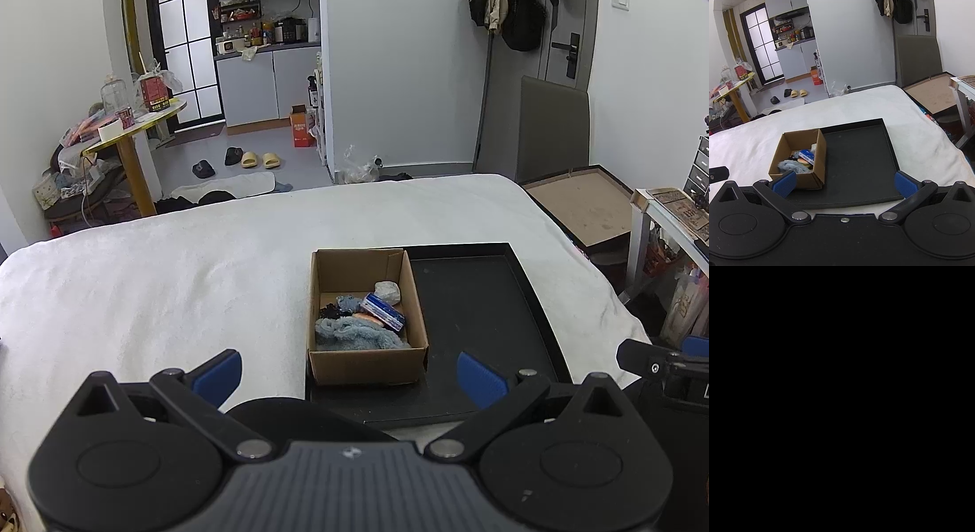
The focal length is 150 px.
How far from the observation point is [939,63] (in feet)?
2.922

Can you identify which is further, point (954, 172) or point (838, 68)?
point (838, 68)

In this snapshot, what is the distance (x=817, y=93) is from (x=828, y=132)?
1.597m

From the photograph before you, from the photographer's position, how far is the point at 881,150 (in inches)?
20.77

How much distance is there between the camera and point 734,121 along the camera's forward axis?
137.5 centimetres

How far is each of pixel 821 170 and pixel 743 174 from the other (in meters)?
0.398

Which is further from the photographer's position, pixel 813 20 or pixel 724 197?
pixel 813 20

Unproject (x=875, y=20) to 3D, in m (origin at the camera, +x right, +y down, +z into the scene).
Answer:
(0.372, -1.277, 1.348)

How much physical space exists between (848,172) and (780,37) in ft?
10.350

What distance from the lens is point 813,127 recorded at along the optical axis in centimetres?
72.7

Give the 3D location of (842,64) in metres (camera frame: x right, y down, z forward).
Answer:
(0.008, -0.807, 1.660)

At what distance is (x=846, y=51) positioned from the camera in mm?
1571

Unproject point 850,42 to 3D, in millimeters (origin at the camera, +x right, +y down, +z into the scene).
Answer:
(93, -1024, 1509)

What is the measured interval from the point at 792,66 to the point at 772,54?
734 mm

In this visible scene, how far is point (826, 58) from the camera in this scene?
62.82 inches

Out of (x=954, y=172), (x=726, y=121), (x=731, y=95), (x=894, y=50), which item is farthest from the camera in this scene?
(x=894, y=50)

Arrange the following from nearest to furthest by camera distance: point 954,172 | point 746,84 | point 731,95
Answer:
point 954,172 < point 731,95 < point 746,84

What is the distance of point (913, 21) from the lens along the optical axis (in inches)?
39.77

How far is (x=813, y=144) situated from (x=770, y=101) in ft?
6.370

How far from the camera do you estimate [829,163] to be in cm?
52.8

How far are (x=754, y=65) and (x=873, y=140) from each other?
3388mm

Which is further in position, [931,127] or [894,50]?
[894,50]

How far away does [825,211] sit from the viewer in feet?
1.300
